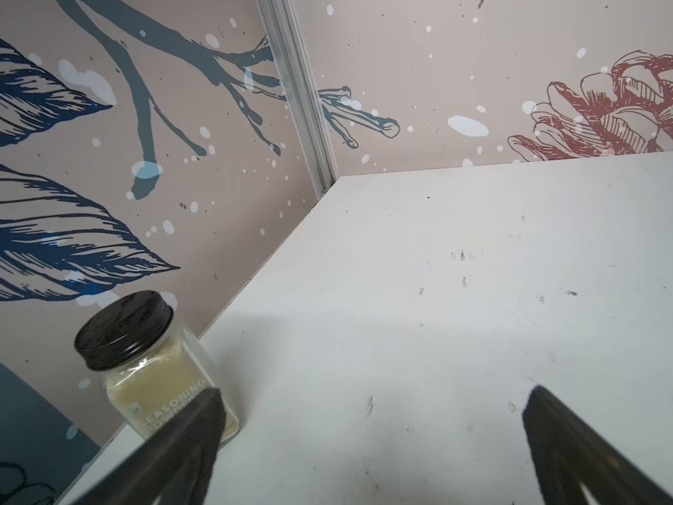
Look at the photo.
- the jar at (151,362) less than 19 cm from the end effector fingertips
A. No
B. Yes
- B
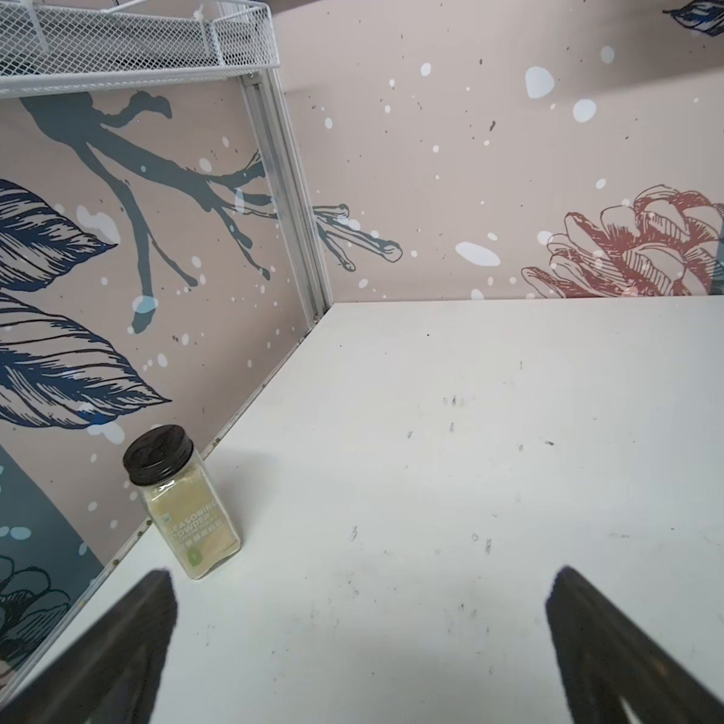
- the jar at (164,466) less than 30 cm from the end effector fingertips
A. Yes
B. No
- A
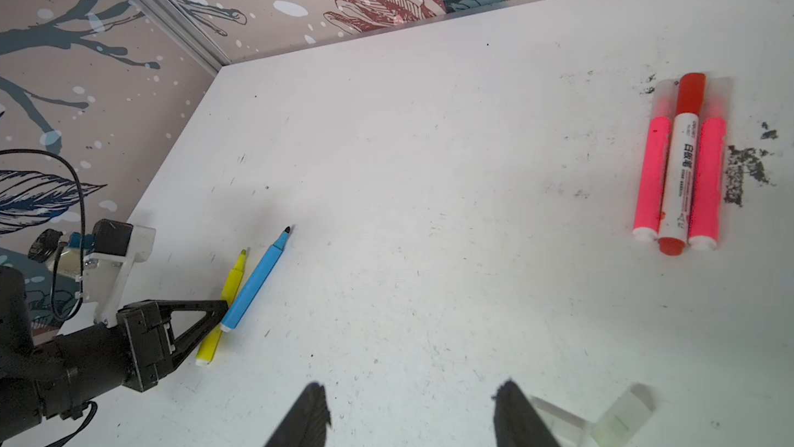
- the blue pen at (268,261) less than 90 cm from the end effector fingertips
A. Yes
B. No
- A
